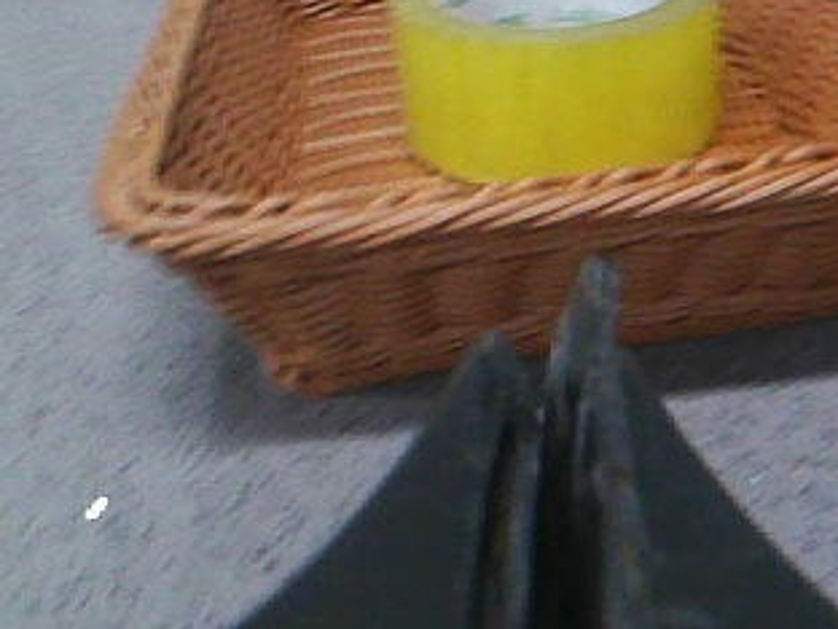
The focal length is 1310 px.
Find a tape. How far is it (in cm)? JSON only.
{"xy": [549, 55], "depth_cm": 39.2}
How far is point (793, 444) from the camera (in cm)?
31.4
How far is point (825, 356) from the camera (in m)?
0.347
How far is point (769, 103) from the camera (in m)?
0.472
